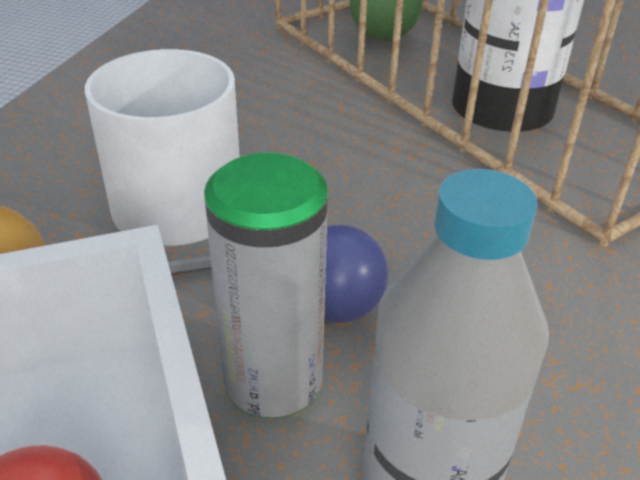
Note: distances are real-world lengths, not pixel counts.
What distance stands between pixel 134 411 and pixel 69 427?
0.03 metres

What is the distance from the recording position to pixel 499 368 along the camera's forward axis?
0.24m

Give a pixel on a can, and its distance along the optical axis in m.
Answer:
[269, 279], 0.310 m

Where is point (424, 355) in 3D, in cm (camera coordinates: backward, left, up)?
(-24.0, -3.5, -3.8)

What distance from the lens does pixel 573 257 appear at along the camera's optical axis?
0.48 m

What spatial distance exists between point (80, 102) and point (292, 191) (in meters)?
0.39

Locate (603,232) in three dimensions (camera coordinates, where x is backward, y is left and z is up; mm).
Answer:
(-484, -189, 5)

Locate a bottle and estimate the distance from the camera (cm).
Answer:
[458,340], 23.4 cm

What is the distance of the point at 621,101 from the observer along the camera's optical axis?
62.1cm

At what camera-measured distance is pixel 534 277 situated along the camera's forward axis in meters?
0.46

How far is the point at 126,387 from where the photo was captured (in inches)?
15.27

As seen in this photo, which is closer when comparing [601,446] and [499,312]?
[499,312]

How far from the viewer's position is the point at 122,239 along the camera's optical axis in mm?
370

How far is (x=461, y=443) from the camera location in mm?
258

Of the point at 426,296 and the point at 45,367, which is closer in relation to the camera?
the point at 426,296

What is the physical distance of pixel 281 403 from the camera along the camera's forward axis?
0.37m

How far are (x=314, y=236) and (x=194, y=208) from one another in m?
0.18

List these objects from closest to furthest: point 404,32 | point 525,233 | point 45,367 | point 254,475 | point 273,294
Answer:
point 525,233, point 273,294, point 254,475, point 45,367, point 404,32

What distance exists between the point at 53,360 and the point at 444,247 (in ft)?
0.84
